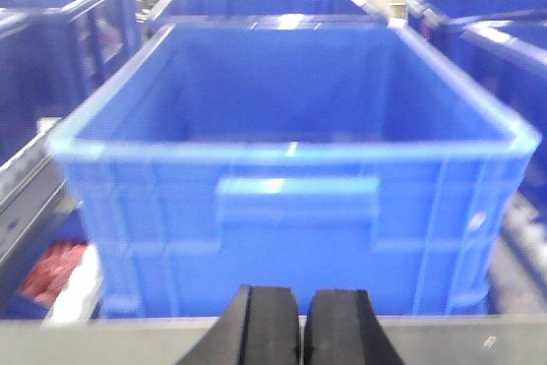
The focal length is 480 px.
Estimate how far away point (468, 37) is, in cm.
65.8
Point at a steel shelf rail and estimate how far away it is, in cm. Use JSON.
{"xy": [496, 348], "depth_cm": 38.2}
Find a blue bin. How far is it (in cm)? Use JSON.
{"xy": [290, 197], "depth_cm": 31.7}
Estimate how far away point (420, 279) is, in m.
0.375
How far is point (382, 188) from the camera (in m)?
0.322
